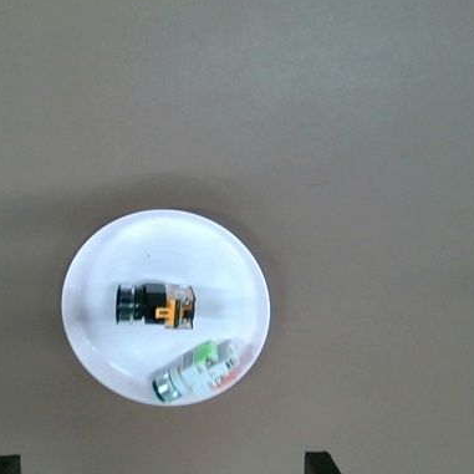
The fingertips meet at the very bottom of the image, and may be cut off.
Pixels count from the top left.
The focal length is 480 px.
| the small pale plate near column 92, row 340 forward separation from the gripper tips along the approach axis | 0.285 metres |
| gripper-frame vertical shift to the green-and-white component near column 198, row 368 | 0.042 metres down |
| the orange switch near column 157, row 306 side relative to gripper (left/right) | left |
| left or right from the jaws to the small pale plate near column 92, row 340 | left |
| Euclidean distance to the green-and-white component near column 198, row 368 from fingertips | 0.260 metres |
